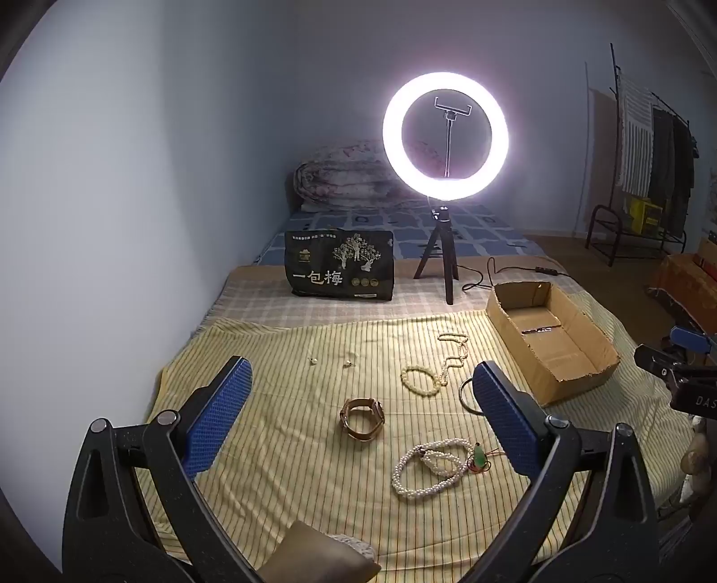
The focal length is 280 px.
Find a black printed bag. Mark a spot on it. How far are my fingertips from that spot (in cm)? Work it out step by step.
Where the fingertips would meet: at (358, 355), depth ≈ 13.1 cm
Black printed bag: at (332, 264), depth ≈ 57.9 cm
Forward = object depth - fingertip depth = 57.9 - 13.1 = 44.8 cm
Right of the fingertips ≈ -5.6 cm
Down from the fingertips ≈ -7.4 cm
Distance = √(forward² + right² + down²) = √(44.8² + (-5.6)² + (-7.4)²) = 45.8 cm
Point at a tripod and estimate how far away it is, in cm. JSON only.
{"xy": [442, 229], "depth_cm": 55.5}
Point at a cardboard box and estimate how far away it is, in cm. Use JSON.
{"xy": [563, 355], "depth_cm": 38.5}
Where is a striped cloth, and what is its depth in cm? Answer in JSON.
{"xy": [287, 464], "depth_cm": 27.9}
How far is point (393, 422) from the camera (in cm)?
33.4
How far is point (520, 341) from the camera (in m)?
0.373
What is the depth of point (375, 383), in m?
0.395
